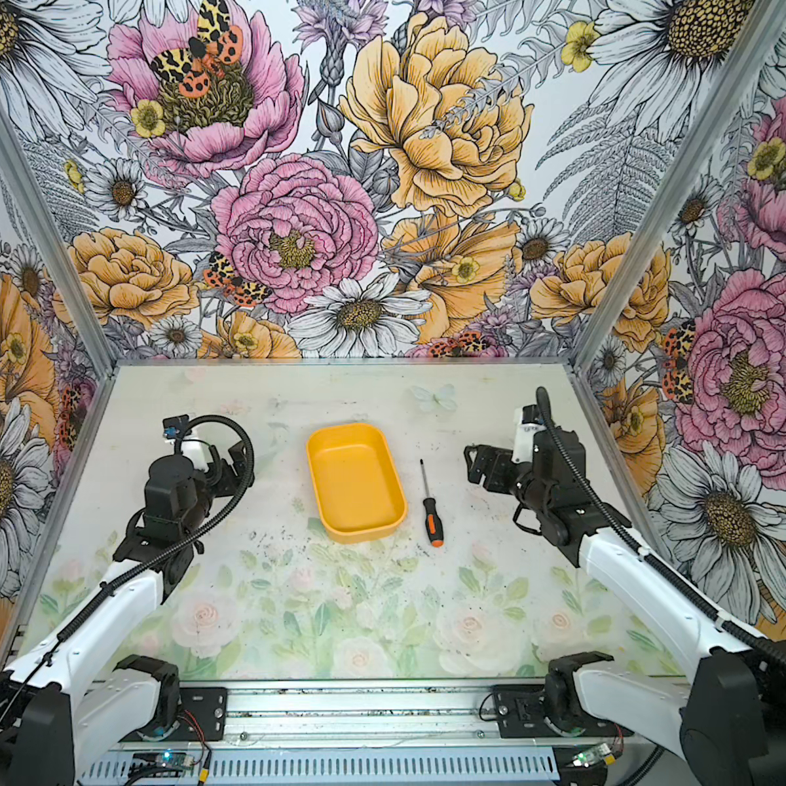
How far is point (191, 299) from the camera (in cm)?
113.9
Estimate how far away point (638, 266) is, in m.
1.041
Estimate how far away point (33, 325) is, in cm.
97.3
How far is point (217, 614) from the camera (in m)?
0.852
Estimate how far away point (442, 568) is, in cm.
90.5
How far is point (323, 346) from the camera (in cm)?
125.1
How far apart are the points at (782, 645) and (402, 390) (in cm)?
82.6
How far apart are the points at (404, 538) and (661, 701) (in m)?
0.471
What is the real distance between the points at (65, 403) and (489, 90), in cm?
102.5
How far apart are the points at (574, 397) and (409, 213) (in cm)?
60.1
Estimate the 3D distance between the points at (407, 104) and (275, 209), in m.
0.299
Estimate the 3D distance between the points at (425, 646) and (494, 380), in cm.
66.5
